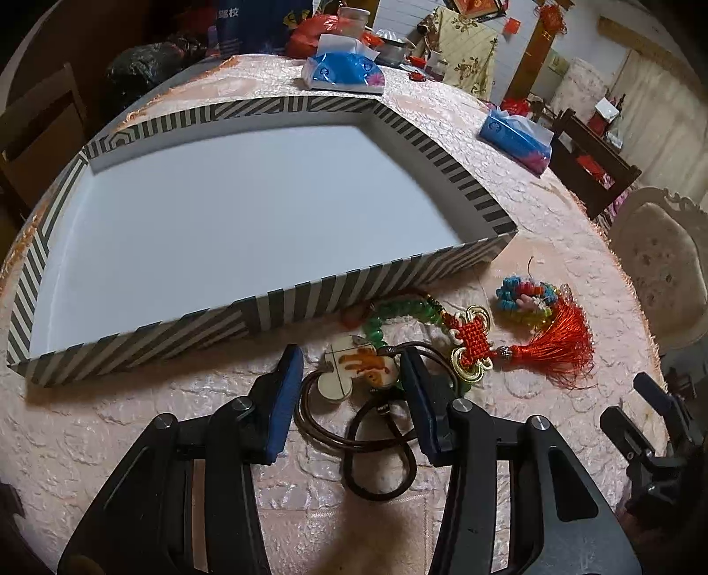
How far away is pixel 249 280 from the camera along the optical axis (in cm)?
14.3

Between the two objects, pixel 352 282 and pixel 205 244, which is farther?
pixel 205 244

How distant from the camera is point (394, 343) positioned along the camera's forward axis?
14.0 cm

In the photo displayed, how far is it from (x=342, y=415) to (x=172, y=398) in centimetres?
8.1

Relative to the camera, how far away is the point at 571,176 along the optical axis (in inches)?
25.79

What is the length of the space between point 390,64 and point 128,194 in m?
0.786

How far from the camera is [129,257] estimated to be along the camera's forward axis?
0.132 metres

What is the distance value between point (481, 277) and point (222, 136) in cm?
26.7

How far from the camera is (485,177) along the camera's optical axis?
282mm

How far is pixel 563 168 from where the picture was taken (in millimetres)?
684

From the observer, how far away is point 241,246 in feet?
0.504

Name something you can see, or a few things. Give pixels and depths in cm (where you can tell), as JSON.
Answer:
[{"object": "striped box", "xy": [310, 292], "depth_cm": 11.0}, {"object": "multicoloured bracelet", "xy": [527, 299]}, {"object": "counter", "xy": [553, 230], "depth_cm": 25.8}, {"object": "cream pendant", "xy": [354, 367], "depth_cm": 12.1}]

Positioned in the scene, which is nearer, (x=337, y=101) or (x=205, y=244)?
(x=205, y=244)

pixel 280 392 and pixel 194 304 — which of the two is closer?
pixel 280 392

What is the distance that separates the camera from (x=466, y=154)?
0.311 m

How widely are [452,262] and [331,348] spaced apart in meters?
0.084

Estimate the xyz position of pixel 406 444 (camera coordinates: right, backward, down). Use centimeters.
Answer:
(2.6, -11.1, 7.2)

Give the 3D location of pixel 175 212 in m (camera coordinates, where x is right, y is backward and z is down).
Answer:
(-0.123, -0.158, -0.054)
